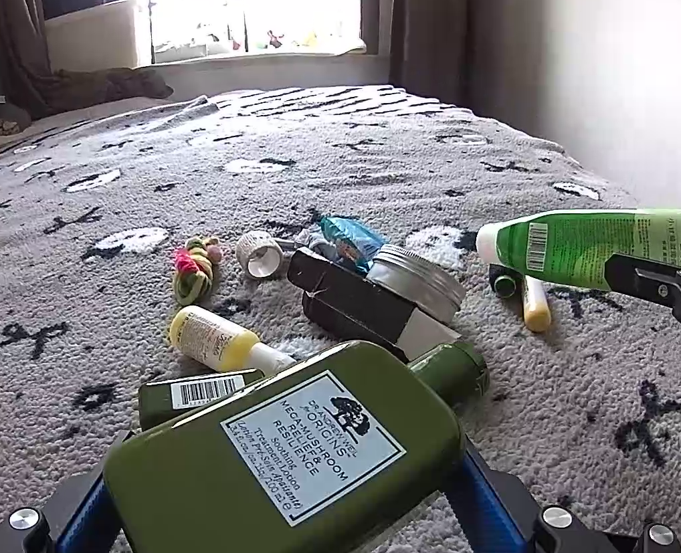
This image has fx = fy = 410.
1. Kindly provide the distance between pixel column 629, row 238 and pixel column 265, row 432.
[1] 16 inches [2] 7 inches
[2] 7 inches
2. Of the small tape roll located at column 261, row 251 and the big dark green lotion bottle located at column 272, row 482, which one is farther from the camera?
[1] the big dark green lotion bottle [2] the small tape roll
[2] the small tape roll
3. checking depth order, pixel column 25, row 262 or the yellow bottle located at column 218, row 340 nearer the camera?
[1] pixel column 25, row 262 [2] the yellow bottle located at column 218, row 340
[2] the yellow bottle located at column 218, row 340
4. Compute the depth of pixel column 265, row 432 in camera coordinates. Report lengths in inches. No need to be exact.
3 inches.
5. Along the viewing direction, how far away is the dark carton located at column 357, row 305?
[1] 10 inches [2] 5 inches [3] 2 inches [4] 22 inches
[1] 10 inches
